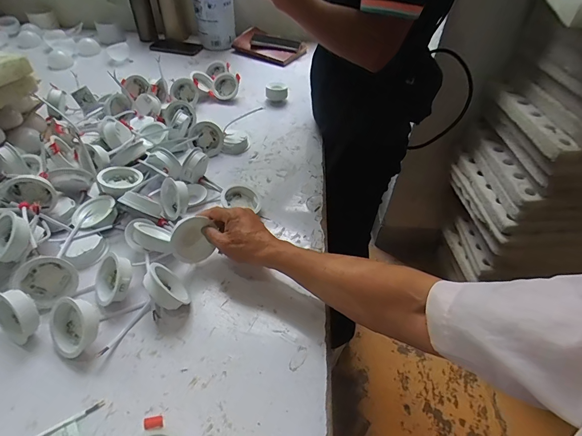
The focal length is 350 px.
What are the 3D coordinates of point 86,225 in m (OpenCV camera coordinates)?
(-0.338, 0.013, 0.572)

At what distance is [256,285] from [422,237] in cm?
104.0

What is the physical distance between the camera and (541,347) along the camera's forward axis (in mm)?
259

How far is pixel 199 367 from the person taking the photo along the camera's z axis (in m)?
0.43

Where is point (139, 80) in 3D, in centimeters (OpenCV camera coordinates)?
(-38.5, -35.0, 87.9)

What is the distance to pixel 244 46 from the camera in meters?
1.11

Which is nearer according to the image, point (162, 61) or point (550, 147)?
point (550, 147)

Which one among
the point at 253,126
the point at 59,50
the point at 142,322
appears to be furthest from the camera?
the point at 59,50

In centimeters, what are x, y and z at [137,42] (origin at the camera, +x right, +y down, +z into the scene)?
(-51.1, -58.5, 115.4)

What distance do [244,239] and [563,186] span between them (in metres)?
0.79

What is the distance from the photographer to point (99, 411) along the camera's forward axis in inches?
15.63

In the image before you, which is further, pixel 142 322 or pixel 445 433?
pixel 445 433

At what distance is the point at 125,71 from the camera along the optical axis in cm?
105.8

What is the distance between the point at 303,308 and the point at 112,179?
422 mm

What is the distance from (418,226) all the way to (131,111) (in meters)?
1.08

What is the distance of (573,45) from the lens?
2.386 ft

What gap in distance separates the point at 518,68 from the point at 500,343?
0.87 m

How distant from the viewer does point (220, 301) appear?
19.61 inches

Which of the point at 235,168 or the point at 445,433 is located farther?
the point at 445,433

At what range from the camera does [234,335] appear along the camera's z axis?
466 millimetres

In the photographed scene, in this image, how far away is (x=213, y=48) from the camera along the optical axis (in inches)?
44.98

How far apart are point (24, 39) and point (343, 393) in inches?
61.00

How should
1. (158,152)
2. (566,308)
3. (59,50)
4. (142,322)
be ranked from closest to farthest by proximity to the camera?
(566,308)
(142,322)
(158,152)
(59,50)
